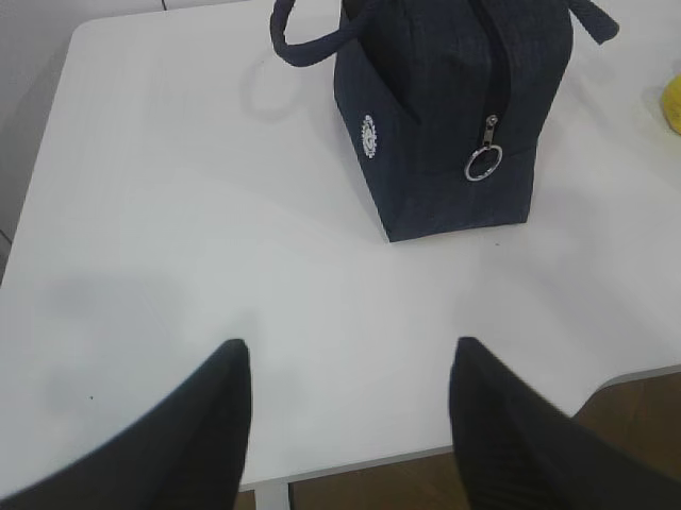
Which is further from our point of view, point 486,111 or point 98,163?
point 98,163

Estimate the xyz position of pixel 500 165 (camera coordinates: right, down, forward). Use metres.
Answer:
(0.123, -0.055, 0.402)

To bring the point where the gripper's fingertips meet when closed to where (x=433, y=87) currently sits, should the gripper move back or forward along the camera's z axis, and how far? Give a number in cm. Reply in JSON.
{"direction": "forward", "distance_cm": 21.5}

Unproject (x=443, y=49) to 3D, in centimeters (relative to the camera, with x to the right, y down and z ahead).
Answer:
(6.4, -11.7, 32.6)

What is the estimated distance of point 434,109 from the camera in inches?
13.70

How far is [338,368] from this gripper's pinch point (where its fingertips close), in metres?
0.283

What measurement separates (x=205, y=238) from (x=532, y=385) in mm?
295

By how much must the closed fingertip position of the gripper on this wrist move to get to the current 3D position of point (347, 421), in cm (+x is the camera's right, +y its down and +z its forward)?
(0.3, 9.9, 25.1)

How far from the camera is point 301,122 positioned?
555mm

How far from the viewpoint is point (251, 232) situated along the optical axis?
473 millimetres

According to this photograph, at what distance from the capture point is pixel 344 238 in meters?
0.465

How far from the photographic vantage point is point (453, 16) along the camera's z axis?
13.19 inches

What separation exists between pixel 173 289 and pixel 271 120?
216mm

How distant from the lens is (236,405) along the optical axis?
10.6 cm

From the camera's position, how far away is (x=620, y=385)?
381 millimetres

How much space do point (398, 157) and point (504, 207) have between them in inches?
4.67

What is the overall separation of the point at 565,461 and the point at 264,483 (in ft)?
1.052

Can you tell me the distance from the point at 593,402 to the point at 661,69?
15.99 inches

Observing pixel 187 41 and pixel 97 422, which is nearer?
pixel 97 422

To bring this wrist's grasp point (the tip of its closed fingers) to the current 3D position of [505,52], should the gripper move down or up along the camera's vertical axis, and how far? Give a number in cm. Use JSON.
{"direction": "up", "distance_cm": 14.8}

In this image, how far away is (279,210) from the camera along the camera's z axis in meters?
0.486

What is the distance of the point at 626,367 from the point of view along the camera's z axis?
0.388 meters

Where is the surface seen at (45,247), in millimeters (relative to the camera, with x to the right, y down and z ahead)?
(-264, 8, 472)

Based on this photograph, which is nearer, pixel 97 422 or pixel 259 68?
pixel 97 422

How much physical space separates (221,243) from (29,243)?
173mm
